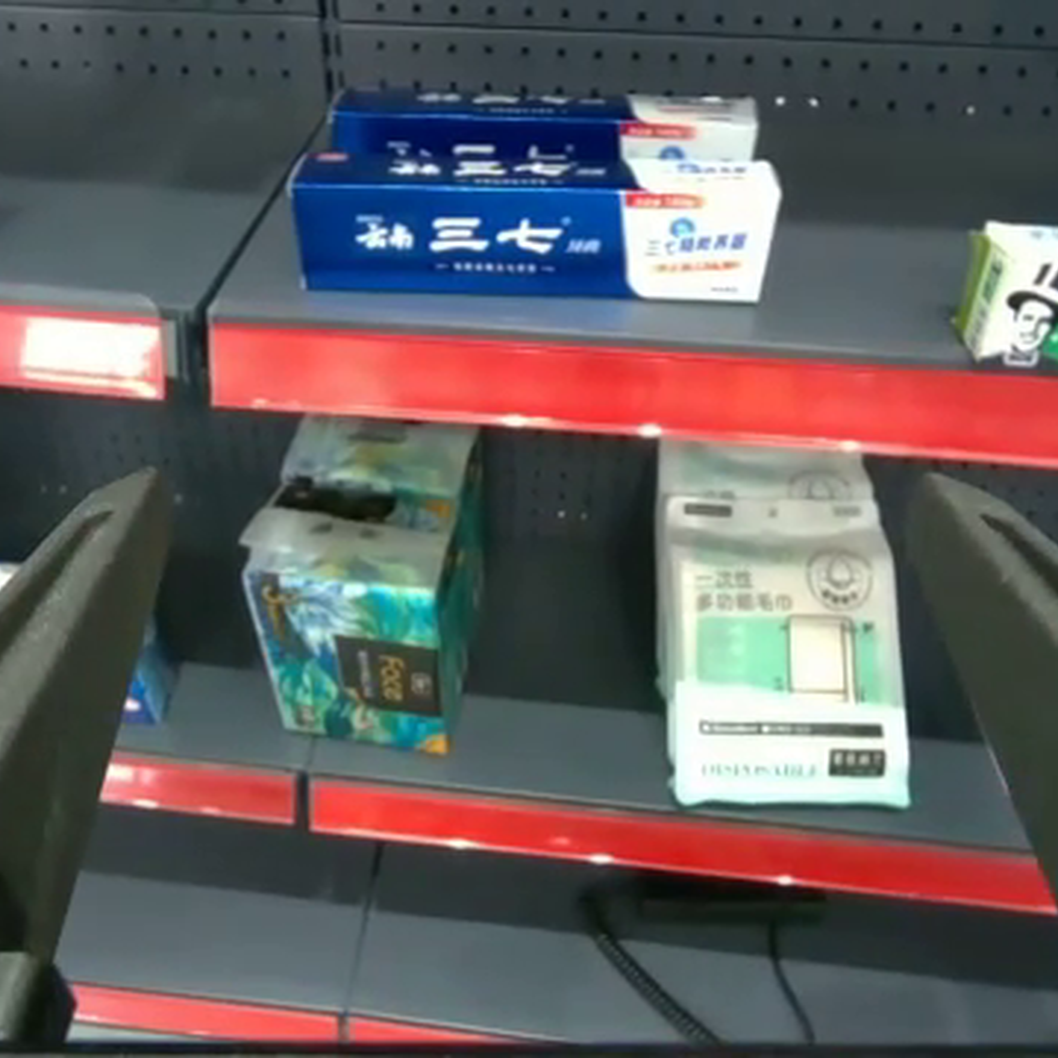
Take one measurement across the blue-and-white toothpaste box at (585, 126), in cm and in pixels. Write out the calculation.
Physical size ≈ 22.6 cm
Endpoints: (333, 121), (756, 131)
Size in pixels = √((756 − 333)² + (131 − 121)²) = 423 px
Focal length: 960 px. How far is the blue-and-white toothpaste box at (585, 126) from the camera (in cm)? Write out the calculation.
Depth = focal length × physical size ÷ size in pixels = 960 × 22.6 ÷ 423 = 51.3 cm
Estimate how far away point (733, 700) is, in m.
0.715
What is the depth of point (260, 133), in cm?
63.3
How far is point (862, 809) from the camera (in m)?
0.711
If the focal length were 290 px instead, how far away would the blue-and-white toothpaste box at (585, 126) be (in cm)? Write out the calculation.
Depth = focal length × physical size ÷ size in pixels = 290 × 22.6 ÷ 423 = 15.5 cm
